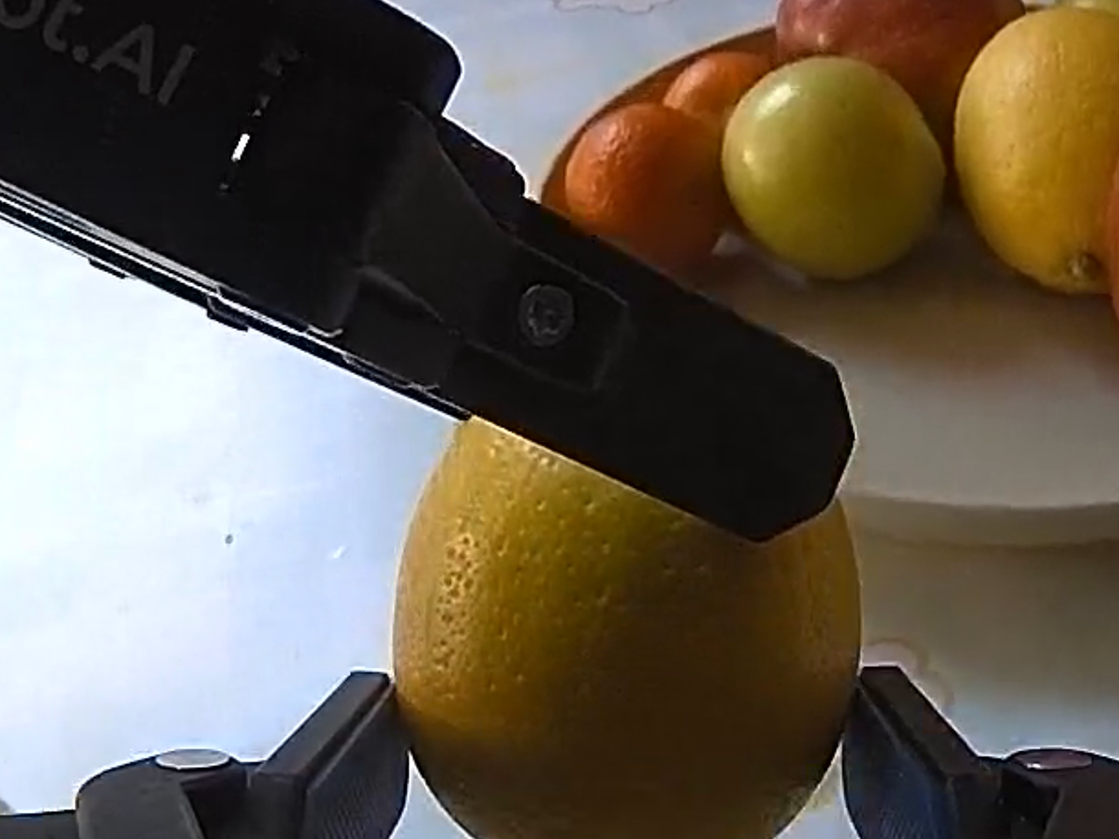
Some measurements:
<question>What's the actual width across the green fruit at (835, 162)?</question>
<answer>Approximately 4.4 centimeters</answer>
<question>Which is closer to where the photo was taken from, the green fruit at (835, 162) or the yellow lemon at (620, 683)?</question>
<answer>The yellow lemon</answer>
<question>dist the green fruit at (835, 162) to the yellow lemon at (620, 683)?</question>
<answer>Approximately 18.0 centimeters</answer>
